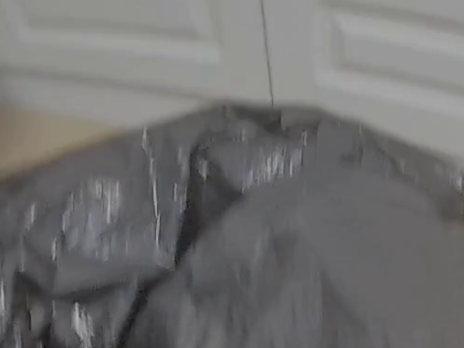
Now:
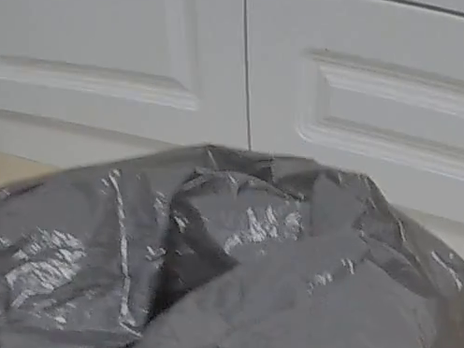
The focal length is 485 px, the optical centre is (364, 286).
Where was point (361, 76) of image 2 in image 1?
[373, 23]
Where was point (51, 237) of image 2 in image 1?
[94, 190]
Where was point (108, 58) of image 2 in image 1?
[132, 16]
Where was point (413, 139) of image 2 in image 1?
[426, 81]
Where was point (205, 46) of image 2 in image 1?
[222, 0]
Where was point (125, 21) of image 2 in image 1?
out of view
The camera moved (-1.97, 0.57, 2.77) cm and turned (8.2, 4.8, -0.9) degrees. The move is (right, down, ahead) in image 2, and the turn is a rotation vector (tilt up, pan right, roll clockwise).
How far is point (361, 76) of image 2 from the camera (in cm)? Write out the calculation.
Match in image 1: (373, 23)
Lens distortion: too large to triangulate
Estimated depth ~ 36.5 cm
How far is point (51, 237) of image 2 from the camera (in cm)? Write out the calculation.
Match in image 1: (94, 190)
Lens distortion: too large to triangulate
Estimated depth ~ 14.5 cm
